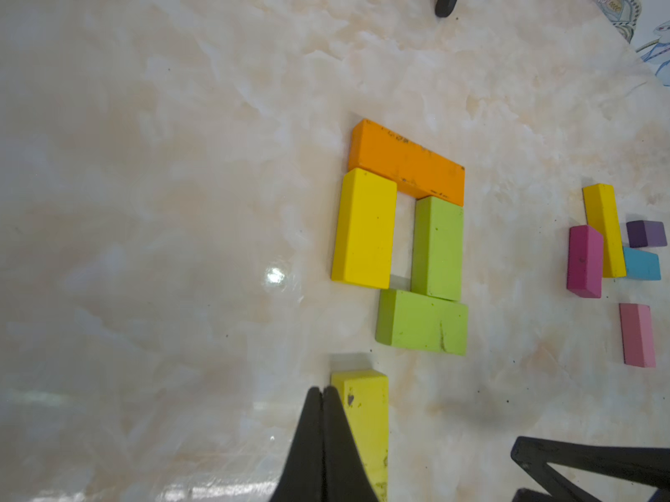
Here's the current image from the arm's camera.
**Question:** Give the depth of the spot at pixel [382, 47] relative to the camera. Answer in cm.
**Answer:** 19.4 cm.

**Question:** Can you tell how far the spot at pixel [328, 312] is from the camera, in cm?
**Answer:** 15.7 cm.

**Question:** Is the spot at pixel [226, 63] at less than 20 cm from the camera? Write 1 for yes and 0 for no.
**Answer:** 1

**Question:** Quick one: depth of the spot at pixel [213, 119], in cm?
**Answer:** 13.7 cm.

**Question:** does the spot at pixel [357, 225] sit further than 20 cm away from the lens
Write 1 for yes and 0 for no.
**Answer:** 0

